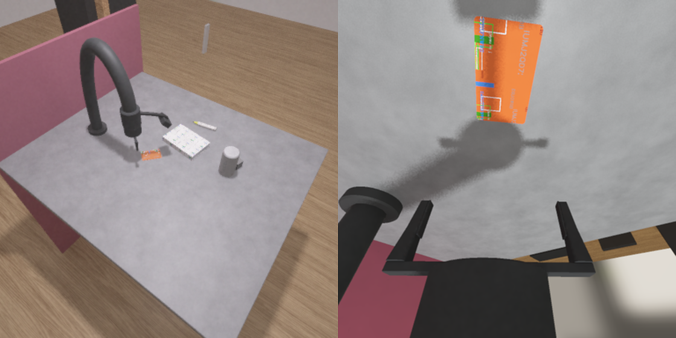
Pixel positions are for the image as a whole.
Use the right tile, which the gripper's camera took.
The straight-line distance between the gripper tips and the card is 12 centimetres.
